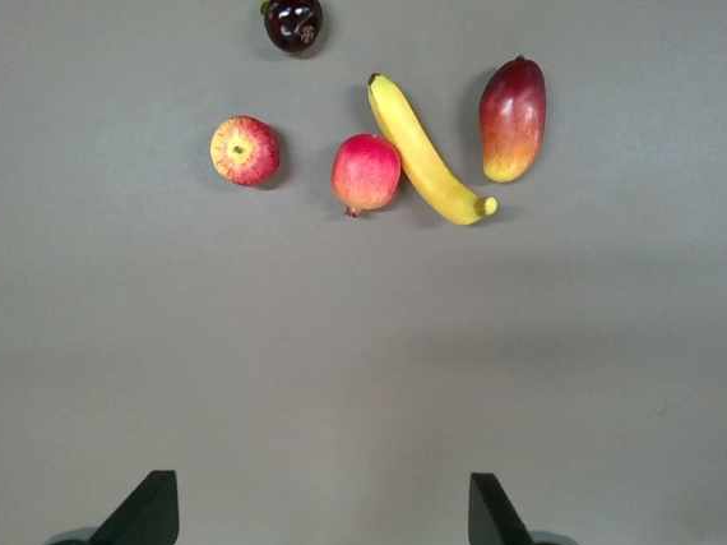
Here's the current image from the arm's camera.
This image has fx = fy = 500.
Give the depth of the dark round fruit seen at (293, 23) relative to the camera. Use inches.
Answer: 19.5 in or so.
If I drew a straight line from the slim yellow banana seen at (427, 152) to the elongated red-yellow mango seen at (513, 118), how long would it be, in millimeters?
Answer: 91 mm or so.
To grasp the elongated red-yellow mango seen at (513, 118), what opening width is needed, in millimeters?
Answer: 65 mm or so.
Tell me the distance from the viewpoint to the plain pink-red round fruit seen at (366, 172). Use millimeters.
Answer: 502 mm.
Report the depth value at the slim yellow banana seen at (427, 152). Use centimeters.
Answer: Depth: 52.8 cm.
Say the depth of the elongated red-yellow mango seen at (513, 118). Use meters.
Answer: 0.497 m from the camera.
